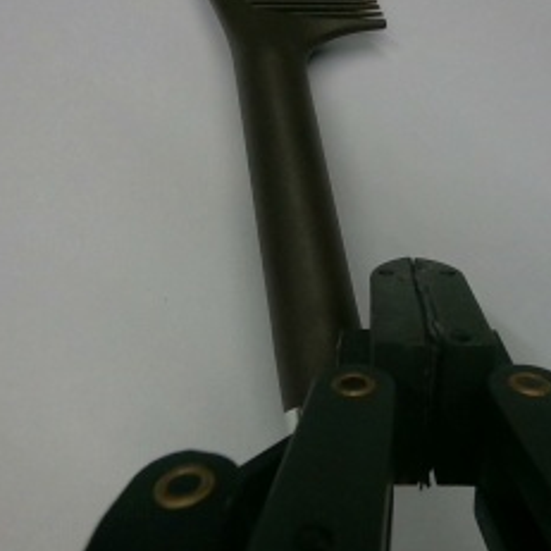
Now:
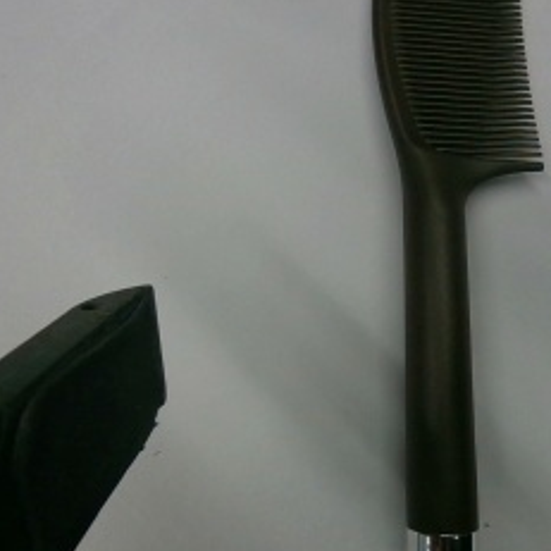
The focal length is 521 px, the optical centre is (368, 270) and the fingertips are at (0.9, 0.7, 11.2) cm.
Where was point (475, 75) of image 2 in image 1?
out of view
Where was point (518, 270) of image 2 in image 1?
[371, 137]
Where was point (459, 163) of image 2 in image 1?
[290, 21]
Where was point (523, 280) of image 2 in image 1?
[377, 146]
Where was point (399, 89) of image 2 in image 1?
out of view
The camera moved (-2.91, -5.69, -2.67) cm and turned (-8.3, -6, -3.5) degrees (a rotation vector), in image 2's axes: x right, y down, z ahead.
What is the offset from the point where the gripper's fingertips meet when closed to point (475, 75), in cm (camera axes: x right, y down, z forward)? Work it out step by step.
In image 1: out of view, so can't triangulate
Depth by eye ~ 16.8 cm
Right of the camera = (x - centre x) * depth / focal length = (475 - 368) * 16.8 / 521 = 3.5 cm
Down from the camera = (y - centre y) * depth / focal length = (75 - 270) * 16.8 / 521 = -6.3 cm
Offset = (right, down, depth) - fingertips = (3.5, -6.3, 16.8) - (0.9, 0.7, 11.2) = (2.6, -7.0, 5.6) cm
Would closing now pinch that exact spot? no
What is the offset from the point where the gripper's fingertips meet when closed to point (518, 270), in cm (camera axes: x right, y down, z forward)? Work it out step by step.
In image 1: (371, 137)
Lens distortion: small
Without the rotation = (371, 137) rotated by (8.3, 6, 3.5) degrees = (438, 54)
Shift in y = 54 - 270 = -216 px
Pixels from centre = 54 - 270 = -216 px
Depth = (focal length * move down - pixels from centre * move ahead) / shift = (521 * (-5.69) - (-216) * (-2.67)) / (-216) = (-2964.49 - 576.72) / (-216) = -3541.21 / (-216) = 16.4 cm
Right of the camera = (x - centre x) * depth / focal length = (518 - 368) * 16.4 / 521 = 4.7 cm
Down from the camera = (y - centre y) * depth / focal length = (270 - 270) * 16.4 / 521 = 0.0 cm
Offset = (right, down, depth) - fingertips = (4.7, 0.0, 16.4) - (0.9, 0.7, 11.2) = (3.8, -0.7, 5.2) cm
Would closing now pinch that exact spot? no
